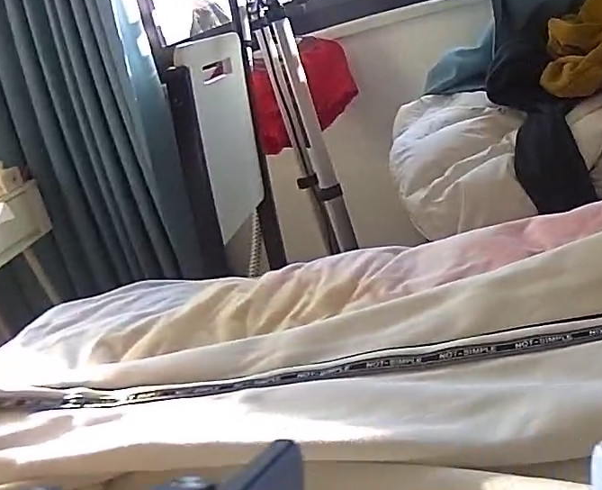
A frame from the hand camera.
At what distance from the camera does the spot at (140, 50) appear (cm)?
182.3 cm.
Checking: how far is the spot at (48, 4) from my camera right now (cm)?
179.6 cm.
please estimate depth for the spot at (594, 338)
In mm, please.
424 mm.
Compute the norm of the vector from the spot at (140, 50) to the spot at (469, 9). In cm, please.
90.5 cm.
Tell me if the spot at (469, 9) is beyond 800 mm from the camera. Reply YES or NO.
YES.
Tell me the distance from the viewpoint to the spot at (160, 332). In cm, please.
68.6 cm.
